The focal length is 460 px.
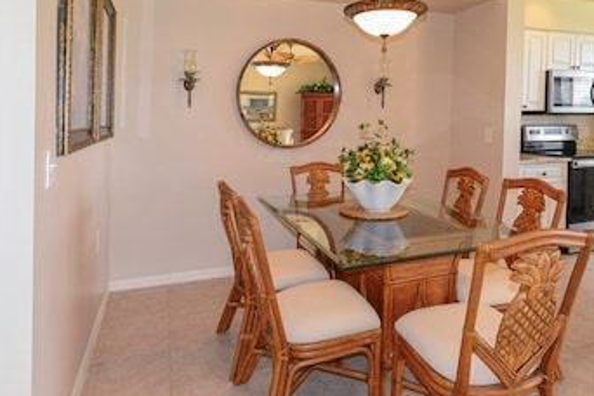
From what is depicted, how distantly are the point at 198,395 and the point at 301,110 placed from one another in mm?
2424

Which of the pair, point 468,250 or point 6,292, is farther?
point 468,250

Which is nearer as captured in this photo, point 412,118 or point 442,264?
point 442,264

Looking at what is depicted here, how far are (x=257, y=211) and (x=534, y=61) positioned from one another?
325 cm

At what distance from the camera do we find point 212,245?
3.81 metres

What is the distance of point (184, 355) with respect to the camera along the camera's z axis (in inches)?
103

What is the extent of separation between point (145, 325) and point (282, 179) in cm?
162

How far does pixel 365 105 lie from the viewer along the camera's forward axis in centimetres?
406

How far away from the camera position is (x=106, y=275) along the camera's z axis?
3.40 m

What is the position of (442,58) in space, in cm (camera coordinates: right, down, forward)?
(137, -133, 425)

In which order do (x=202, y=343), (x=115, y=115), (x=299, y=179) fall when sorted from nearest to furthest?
(x=202, y=343) → (x=115, y=115) → (x=299, y=179)

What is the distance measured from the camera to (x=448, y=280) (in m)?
2.24

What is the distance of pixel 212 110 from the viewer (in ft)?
12.0

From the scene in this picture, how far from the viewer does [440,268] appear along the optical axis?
7.21ft

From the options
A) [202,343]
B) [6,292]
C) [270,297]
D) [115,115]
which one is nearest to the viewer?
[6,292]

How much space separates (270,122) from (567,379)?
265 cm

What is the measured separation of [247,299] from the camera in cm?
227

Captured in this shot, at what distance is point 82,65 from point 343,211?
154 cm

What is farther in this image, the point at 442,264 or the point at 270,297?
the point at 442,264

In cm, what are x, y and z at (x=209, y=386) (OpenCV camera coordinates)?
(-43, 92, 231)

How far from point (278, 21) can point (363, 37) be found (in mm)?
789

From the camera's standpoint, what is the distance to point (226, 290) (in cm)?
358

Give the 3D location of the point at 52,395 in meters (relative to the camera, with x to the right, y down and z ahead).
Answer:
(-0.89, 0.71, 1.70)
